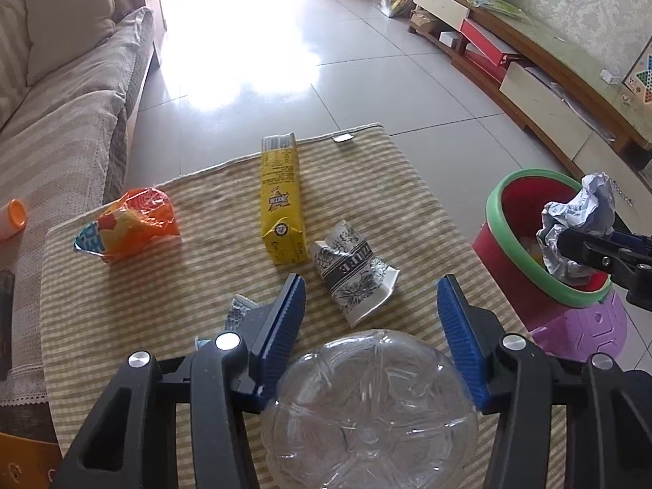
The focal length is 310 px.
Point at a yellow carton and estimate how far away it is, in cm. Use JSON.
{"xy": [282, 203], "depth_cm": 28.3}
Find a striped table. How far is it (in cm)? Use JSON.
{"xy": [116, 320], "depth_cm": 23.2}
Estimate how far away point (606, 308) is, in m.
0.555
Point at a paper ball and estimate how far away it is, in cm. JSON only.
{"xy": [575, 218], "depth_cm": 17.0}
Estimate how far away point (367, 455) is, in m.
0.068
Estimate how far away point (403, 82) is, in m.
1.394
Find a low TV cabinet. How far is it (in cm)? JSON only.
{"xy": [550, 80], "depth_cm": 109.8}
